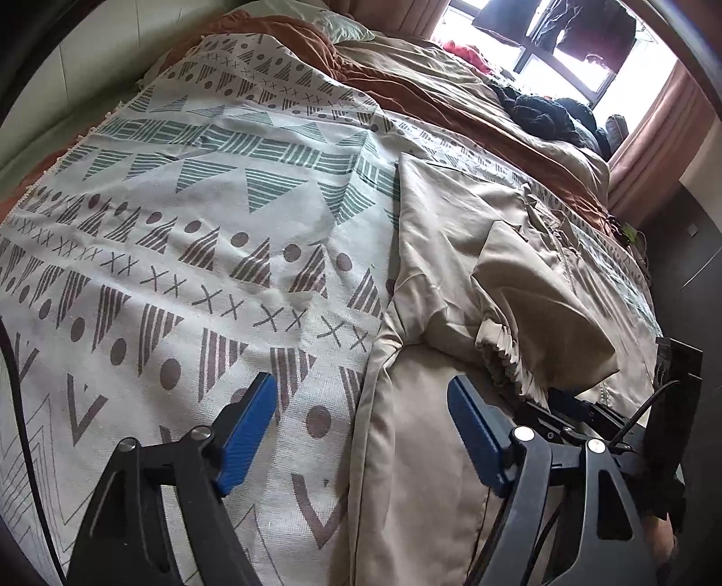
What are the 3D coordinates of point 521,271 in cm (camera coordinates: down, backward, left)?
(-3.1, -21.4, -14.5)

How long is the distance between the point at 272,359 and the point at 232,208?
0.147 meters

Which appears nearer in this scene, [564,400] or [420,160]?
[564,400]

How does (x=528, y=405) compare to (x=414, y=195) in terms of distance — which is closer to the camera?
(x=528, y=405)

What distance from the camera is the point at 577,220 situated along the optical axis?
22.07 inches

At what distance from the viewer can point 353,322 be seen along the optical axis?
0.187 m

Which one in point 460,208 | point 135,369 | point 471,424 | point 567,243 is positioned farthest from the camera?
point 567,243

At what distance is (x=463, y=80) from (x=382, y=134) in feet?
2.918

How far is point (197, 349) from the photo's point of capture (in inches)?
5.56

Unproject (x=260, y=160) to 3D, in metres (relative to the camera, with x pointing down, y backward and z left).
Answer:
(-0.165, -0.270, 0.111)

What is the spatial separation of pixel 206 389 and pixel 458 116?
75.3 cm

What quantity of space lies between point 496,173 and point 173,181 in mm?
557

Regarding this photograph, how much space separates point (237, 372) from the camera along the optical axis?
145mm

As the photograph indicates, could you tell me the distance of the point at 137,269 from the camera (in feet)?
0.501

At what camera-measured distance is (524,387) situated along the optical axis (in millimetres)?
193

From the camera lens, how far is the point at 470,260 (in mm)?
278

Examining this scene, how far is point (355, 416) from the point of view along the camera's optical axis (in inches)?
5.84

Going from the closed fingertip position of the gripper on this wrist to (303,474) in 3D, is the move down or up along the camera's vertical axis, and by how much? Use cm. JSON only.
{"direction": "down", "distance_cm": 5.1}

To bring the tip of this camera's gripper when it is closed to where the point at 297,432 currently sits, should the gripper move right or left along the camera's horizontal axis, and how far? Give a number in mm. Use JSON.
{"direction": "left", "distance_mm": 31}

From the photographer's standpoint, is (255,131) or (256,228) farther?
(255,131)

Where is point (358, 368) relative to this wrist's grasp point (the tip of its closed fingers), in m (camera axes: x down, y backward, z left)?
(0.004, -0.038, 0.000)

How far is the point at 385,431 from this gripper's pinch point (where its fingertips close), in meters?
0.037

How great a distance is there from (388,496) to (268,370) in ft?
0.311

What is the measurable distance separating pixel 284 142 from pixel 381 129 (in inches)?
7.01

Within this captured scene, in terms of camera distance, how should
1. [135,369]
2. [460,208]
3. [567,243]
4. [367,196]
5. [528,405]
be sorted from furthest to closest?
[567,243] → [460,208] → [367,196] → [528,405] → [135,369]

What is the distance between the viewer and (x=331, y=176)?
0.924 ft

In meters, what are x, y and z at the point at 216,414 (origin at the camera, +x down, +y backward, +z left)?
(0.057, -0.125, 0.075)
